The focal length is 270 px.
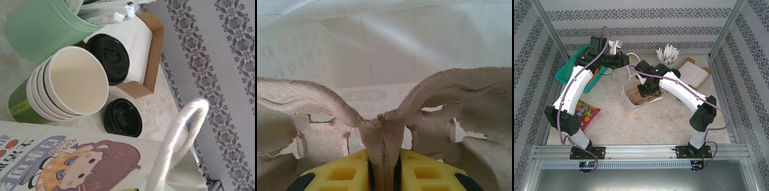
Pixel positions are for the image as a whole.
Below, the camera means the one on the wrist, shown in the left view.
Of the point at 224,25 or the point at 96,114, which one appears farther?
the point at 224,25

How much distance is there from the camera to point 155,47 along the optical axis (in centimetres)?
68.0

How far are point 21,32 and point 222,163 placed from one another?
2.184 feet

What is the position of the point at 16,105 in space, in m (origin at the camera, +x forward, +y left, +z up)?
(0.380, 0.158, -0.015)

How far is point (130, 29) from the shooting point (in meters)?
0.650

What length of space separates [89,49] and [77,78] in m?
0.065

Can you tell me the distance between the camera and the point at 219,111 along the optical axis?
761mm

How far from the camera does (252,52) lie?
66.7 centimetres

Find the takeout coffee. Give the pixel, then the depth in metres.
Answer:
(78, 82), 0.383 metres

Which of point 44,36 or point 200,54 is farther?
point 200,54

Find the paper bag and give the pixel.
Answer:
[29, 173]

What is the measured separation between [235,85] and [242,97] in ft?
0.124

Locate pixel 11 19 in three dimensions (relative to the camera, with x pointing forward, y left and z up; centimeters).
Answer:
(43.6, 18.6, 12.2)

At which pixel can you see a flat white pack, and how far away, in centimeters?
(136, 45), 65.3 centimeters

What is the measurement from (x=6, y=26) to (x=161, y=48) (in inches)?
14.23

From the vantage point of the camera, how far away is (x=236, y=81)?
2.326 ft

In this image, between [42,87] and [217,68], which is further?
[217,68]

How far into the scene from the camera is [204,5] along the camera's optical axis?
716 mm

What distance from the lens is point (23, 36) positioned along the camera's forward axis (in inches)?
16.67

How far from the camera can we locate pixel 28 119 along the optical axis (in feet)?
1.254
